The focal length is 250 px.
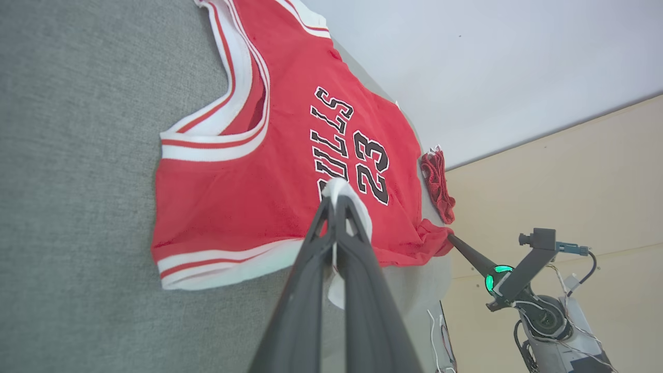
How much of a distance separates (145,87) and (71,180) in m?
0.084

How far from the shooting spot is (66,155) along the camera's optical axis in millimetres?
130

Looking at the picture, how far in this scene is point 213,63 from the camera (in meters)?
0.234

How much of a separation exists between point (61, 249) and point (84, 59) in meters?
0.119

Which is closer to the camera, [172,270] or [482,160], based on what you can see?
[172,270]

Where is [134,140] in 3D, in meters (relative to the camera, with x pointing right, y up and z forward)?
(-0.129, 0.037, 0.160)

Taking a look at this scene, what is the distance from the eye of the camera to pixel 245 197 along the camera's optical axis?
202mm

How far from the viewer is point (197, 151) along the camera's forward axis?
18.3 centimetres

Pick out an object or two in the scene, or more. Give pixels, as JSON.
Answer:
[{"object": "jersey", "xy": [248, 170]}]

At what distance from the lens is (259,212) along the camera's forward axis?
20.8cm

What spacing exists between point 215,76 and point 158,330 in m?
0.210

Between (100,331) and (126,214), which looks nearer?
(100,331)

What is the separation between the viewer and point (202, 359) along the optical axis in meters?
0.160

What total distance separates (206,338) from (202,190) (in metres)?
0.101

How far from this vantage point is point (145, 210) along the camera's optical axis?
15.5 centimetres

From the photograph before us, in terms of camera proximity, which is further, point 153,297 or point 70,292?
point 153,297

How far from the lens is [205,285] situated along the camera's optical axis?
16.6 cm

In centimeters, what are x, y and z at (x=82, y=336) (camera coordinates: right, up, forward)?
(-12.7, -7.1, 11.9)
